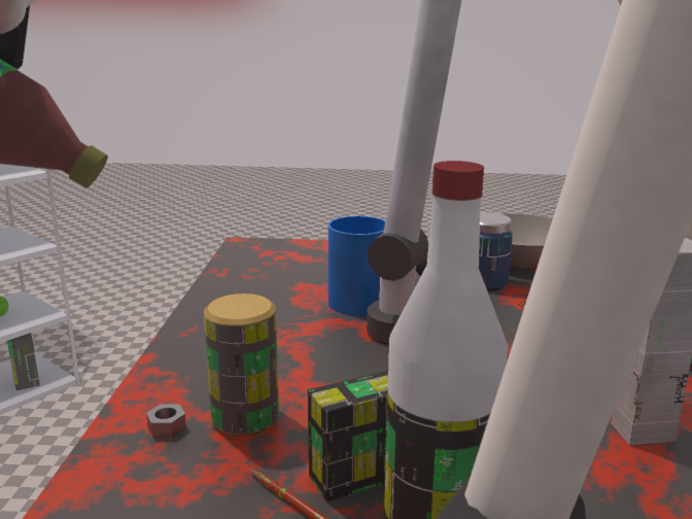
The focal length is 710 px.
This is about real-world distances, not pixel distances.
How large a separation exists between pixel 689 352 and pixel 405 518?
329 millimetres

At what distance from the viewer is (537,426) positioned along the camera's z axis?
0.30 m

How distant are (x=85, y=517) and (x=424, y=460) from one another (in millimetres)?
298

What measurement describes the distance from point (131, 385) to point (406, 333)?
1.422ft

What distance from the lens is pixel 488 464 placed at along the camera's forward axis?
33.1 centimetres

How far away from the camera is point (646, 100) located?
24.2cm

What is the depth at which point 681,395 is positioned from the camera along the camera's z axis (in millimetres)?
648

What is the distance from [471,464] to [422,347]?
86 mm

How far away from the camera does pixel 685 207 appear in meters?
0.26

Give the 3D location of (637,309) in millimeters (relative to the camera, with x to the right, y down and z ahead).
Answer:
(115, 20, 275)

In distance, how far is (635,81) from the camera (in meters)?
0.24

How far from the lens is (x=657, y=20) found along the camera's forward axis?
23.4 centimetres

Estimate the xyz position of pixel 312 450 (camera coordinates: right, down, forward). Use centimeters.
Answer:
(-2.8, 16.2, 60.3)

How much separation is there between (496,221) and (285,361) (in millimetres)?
371

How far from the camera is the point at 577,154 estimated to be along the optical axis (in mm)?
274

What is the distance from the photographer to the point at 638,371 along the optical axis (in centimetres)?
63.8

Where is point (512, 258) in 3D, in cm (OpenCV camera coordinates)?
(25.3, -0.1, 106.9)
